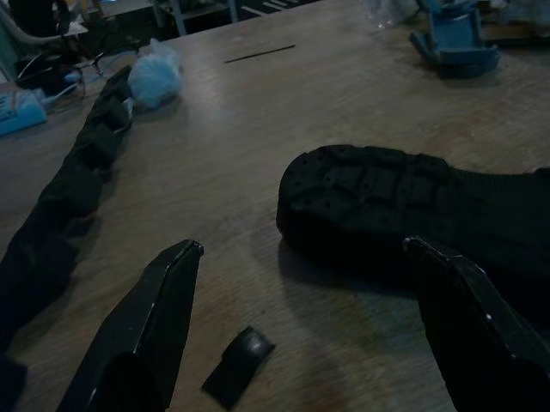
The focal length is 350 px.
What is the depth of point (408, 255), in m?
0.108
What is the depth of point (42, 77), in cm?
41.3
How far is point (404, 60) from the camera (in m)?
0.396
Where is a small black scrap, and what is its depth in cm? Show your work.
Location: (238, 366)
Edges: (222, 356), (253, 377)
Apparent size = sqrt((253 - 222)^2 + (377 - 356)^2) = 37 px
Real size: about 1.8 cm
Distance = focal length * real size / apparent size = 350 * 1.8 / 37 = 17.0 cm
